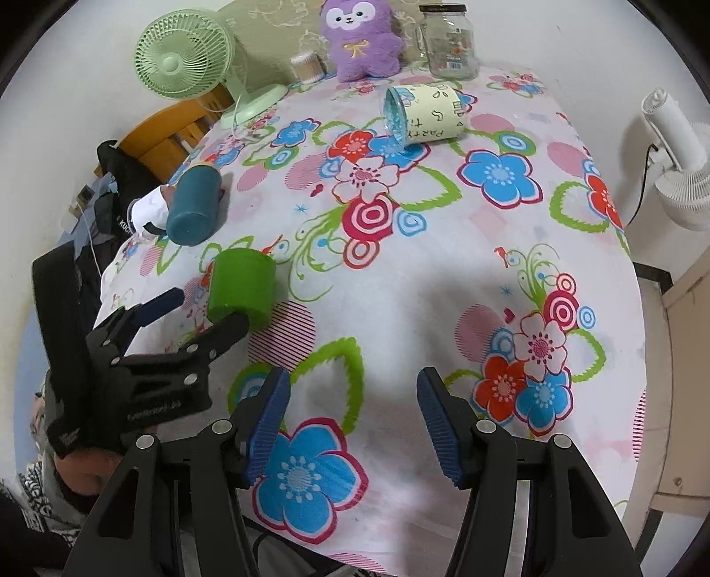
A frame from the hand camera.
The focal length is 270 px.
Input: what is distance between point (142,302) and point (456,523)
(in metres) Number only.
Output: 0.407
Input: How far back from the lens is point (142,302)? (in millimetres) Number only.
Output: 288
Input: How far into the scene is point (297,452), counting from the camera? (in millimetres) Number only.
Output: 159
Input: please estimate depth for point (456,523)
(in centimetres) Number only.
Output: 11.3
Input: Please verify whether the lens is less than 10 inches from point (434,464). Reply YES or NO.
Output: YES
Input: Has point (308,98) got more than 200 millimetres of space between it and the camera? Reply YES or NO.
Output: YES
